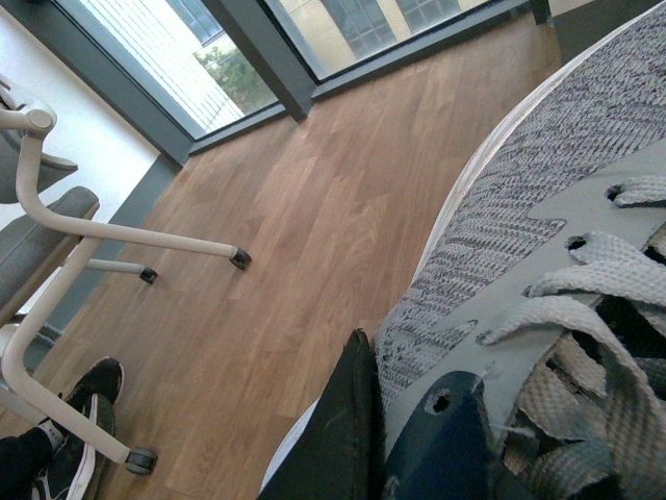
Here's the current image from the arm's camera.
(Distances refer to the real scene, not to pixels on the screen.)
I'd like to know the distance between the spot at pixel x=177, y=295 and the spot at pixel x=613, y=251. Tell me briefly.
I'd say 51.0in.
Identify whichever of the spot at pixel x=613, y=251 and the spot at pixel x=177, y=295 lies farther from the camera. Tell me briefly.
The spot at pixel x=177, y=295, it's more distant.
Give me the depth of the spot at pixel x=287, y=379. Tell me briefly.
30.6in, roughly.
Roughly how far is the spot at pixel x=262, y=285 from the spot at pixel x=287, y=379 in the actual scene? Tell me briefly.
Roughly 12.0in in a straight line.
